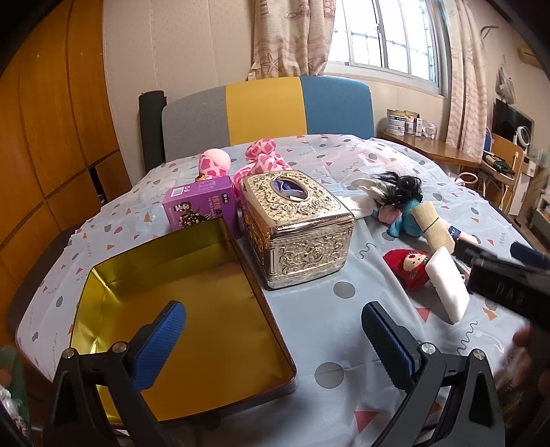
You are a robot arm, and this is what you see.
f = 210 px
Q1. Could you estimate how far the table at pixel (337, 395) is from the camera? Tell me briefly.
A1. I'd say 160 mm.

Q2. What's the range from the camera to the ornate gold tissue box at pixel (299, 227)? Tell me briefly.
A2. 228 mm, roughly.

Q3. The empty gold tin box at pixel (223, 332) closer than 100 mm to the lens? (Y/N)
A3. N.

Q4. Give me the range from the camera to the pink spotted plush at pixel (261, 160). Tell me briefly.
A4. Roughly 349 mm.

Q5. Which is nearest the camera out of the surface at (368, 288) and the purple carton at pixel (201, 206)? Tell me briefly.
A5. I'd say the surface at (368, 288).

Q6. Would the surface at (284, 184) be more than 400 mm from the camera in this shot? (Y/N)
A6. N.

